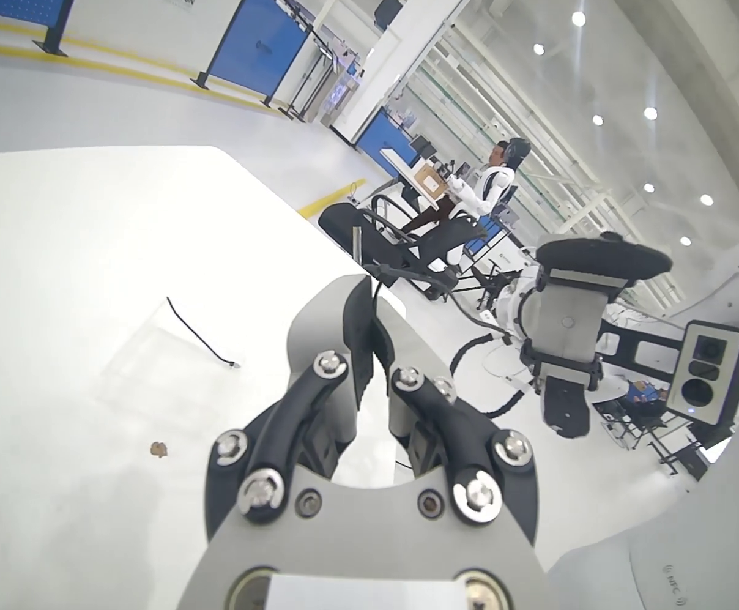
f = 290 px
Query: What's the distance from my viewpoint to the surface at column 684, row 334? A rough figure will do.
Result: 18cm
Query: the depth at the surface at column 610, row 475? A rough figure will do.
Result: 298cm
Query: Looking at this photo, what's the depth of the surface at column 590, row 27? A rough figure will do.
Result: 338cm
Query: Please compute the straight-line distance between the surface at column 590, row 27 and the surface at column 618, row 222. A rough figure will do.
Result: 313cm
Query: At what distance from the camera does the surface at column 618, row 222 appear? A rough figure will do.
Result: 499cm
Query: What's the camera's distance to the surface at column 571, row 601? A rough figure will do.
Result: 31cm
